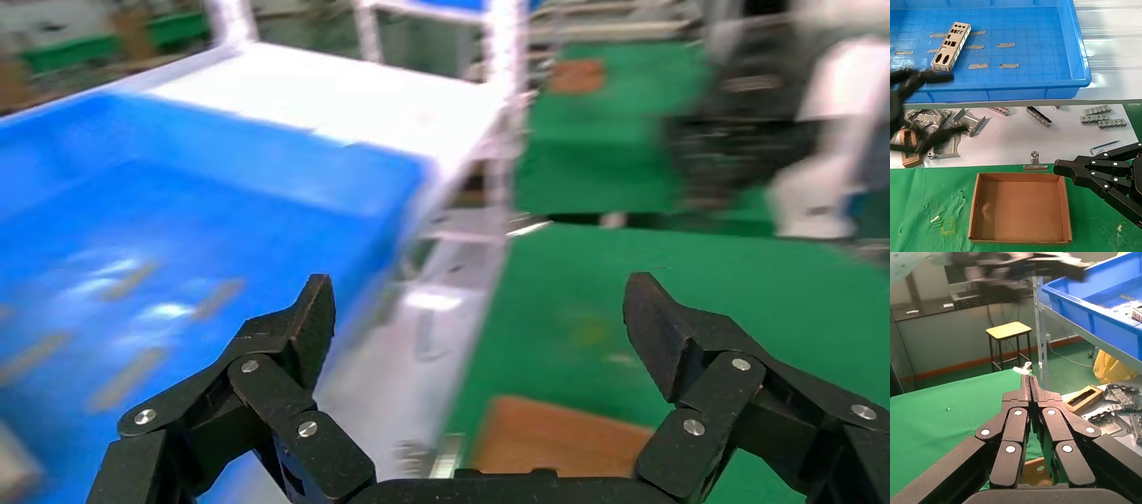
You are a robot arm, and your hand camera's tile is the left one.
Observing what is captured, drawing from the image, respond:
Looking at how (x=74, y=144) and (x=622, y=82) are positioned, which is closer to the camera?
(x=74, y=144)

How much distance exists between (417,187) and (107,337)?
0.241m

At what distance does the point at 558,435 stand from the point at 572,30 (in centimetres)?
230.8

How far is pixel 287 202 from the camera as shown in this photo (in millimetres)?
447

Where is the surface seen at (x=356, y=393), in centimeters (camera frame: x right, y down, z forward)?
(-14.7, 22.2, 74.6)

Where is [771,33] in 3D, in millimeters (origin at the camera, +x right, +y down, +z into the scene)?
(221, -152, 307)

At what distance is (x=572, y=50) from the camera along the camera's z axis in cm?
185.2

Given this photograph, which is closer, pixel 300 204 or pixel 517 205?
pixel 300 204

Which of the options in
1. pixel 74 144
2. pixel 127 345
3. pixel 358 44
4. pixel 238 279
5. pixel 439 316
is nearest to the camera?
pixel 127 345

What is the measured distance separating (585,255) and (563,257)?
40 millimetres

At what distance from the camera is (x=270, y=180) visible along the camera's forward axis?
0.451 metres

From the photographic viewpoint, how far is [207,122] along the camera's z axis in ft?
1.429

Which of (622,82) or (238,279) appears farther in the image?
(622,82)

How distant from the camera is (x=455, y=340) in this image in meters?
0.814

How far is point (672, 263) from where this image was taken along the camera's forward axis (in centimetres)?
76.5

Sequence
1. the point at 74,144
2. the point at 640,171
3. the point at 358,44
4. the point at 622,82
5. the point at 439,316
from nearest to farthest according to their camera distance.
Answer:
the point at 74,144, the point at 439,316, the point at 640,171, the point at 622,82, the point at 358,44

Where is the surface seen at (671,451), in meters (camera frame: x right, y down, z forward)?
(0.039, 0.034, 0.079)

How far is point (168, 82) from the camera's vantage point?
0.661 metres

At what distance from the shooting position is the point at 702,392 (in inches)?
3.74

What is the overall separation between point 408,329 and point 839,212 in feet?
5.556

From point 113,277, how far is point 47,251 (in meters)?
0.072

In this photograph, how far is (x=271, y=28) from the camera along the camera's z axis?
521.8cm

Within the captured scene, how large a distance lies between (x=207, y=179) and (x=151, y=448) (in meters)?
0.446
